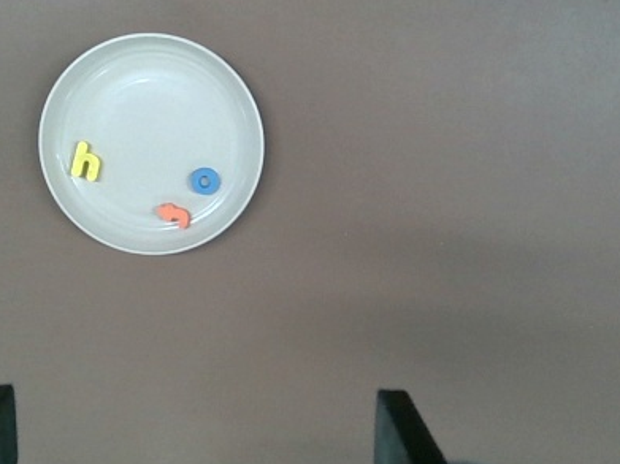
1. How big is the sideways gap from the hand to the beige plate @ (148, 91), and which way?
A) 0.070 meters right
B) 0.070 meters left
B
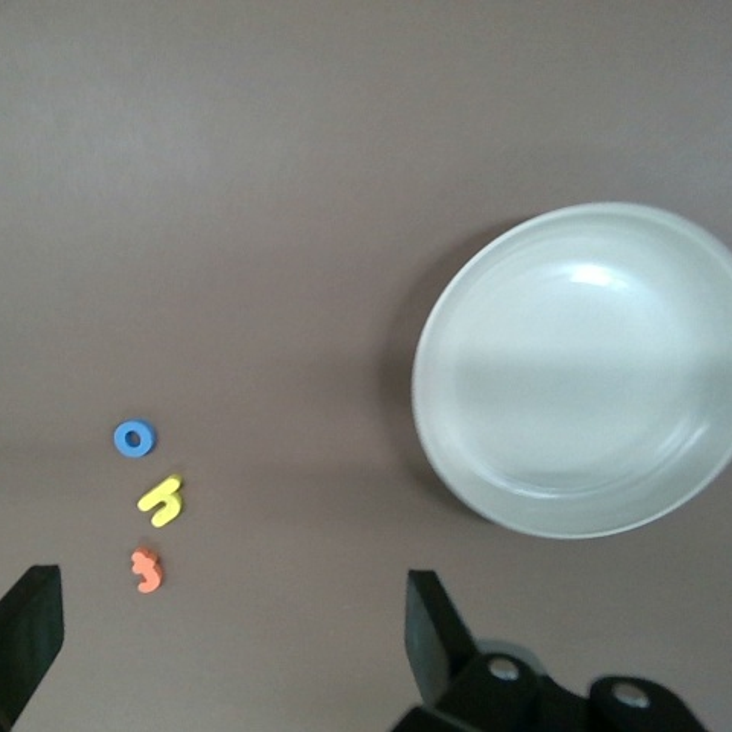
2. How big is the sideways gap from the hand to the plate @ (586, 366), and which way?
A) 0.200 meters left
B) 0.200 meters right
B
